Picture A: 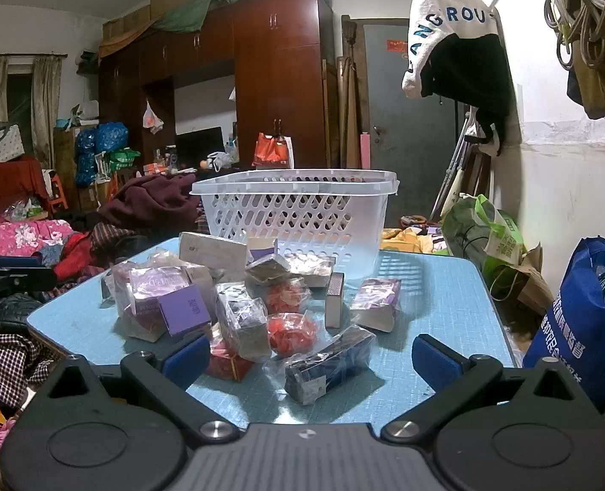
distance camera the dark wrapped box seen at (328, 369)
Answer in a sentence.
From where the picture was taken, the dark wrapped box seen at (328, 369) is about 0.7 feet away.
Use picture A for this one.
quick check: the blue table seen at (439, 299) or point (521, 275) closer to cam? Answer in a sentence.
Depth-wise, of the blue table seen at (439, 299) and point (521, 275), the nearer is the blue table seen at (439, 299).
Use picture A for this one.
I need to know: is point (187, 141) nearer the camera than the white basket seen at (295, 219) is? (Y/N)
N
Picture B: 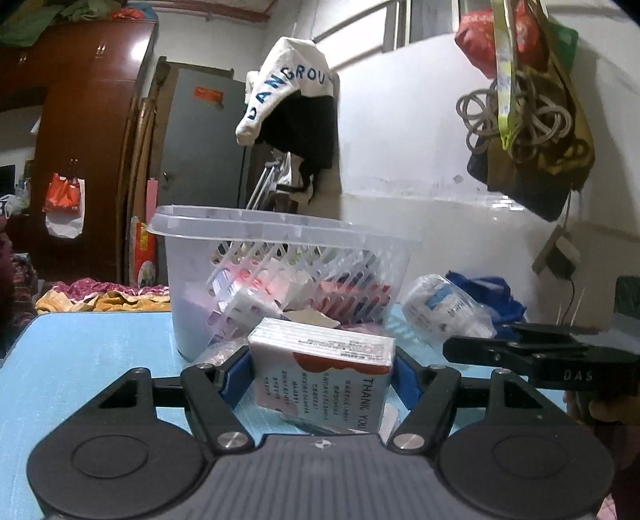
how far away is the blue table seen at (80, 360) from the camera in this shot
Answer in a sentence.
The range from the camera to the blue table seen at (80, 360) is 0.7 feet.
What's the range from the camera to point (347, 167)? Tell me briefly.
The camera is separated from point (347, 167) by 4.3 feet.
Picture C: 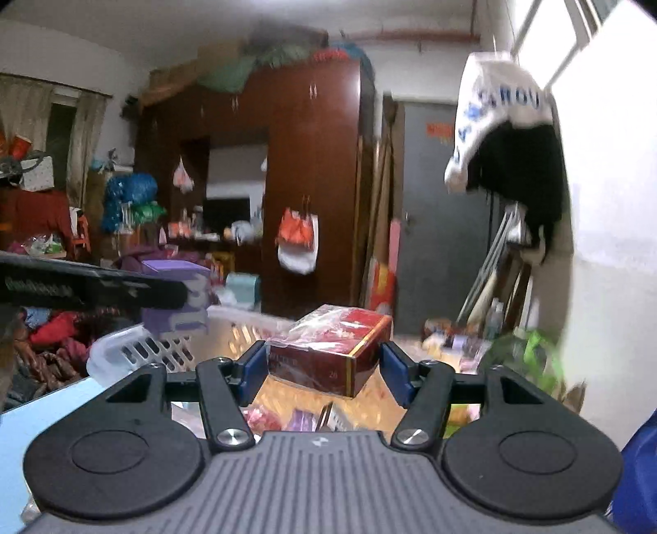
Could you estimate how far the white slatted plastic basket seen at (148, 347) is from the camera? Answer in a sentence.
Judging by eye, the white slatted plastic basket seen at (148, 347) is 0.9 feet from the camera.
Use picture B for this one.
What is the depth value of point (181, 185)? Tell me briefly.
Point (181, 185) is at a depth of 7.6 feet.
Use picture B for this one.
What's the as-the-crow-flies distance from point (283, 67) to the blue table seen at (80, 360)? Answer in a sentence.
The direct distance between point (283, 67) and the blue table seen at (80, 360) works out to 4.4 feet.
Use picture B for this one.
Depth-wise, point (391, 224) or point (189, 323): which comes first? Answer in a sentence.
Comparing point (391, 224) and point (189, 323), the smaller distance from the camera belongs to point (189, 323).
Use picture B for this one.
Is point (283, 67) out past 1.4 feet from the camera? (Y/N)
Y
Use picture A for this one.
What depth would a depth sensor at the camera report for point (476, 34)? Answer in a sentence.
Judging by eye, point (476, 34) is 3.4 feet from the camera.
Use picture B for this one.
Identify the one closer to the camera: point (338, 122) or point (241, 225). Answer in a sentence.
Checking point (338, 122) against point (241, 225), the one with less depth is point (241, 225).
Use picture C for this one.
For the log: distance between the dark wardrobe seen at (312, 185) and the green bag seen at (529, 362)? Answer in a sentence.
The green bag seen at (529, 362) lies at a distance from the dark wardrobe seen at (312, 185) of about 7.1 feet.
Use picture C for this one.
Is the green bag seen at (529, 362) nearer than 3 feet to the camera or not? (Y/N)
Y
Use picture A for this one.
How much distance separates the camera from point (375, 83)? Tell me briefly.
The range from the camera to point (375, 83) is 8.2 feet.
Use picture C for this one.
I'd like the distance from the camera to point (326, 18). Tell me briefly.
The camera is separated from point (326, 18) by 7.9 feet.
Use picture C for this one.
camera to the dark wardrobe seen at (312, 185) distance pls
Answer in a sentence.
The dark wardrobe seen at (312, 185) sits 7.9 feet from the camera.
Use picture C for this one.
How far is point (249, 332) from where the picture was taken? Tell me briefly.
The z-distance from the camera to point (249, 332) is 1.2 feet.
